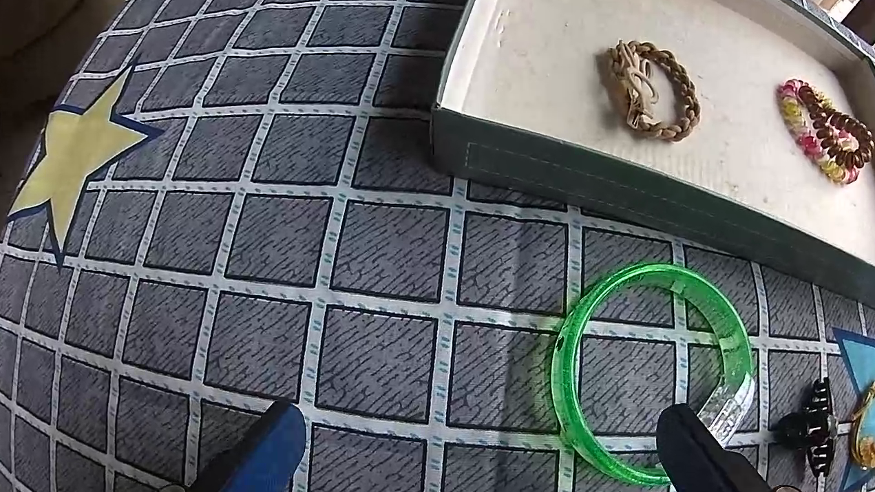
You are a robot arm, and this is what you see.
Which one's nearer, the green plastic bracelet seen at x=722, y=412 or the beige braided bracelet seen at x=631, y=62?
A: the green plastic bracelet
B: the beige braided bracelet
A
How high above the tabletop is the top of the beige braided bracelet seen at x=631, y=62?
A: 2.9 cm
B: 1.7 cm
B
